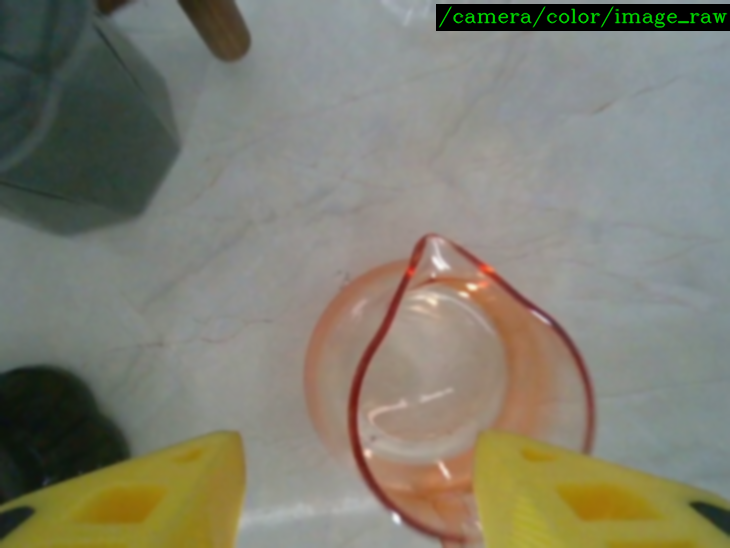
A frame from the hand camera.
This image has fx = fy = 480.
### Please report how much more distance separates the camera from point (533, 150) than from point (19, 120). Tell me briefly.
Estimated 115 mm.

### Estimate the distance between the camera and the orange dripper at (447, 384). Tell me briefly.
226 mm, roughly.

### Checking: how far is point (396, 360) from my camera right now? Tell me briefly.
225 mm or so.

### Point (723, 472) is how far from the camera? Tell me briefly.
About 236 mm.

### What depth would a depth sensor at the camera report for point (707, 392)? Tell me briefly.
Its depth is about 238 mm.

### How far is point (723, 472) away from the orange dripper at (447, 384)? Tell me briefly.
Best guess: 146 mm.

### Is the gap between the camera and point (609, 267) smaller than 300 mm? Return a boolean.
true

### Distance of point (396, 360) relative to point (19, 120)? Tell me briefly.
That's roughly 168 mm.

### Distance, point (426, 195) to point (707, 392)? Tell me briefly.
Approximately 171 mm.

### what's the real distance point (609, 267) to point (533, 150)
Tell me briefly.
Approximately 69 mm.

